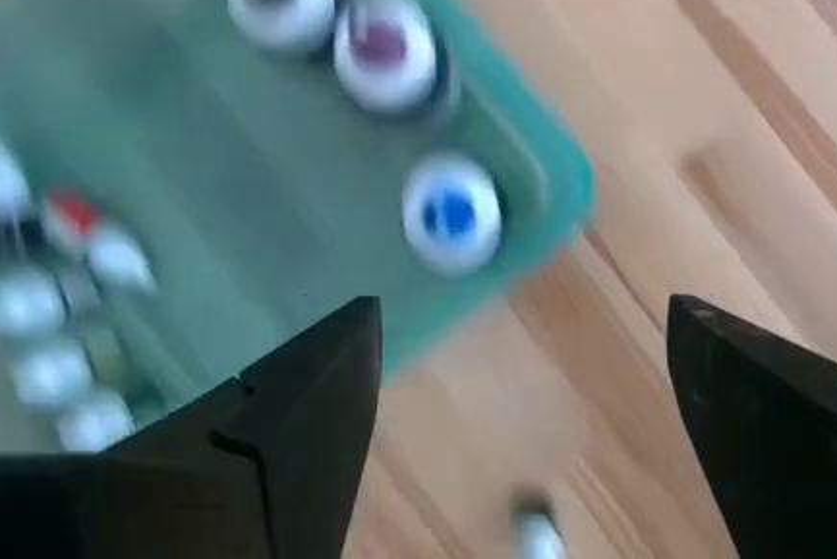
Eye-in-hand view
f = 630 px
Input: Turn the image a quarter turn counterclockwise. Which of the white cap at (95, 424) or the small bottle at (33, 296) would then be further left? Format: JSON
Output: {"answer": "the small bottle"}
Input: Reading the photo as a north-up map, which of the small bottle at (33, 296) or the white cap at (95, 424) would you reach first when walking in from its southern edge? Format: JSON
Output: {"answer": "the white cap"}
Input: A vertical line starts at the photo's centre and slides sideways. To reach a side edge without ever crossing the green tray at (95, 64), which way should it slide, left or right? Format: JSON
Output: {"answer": "right"}
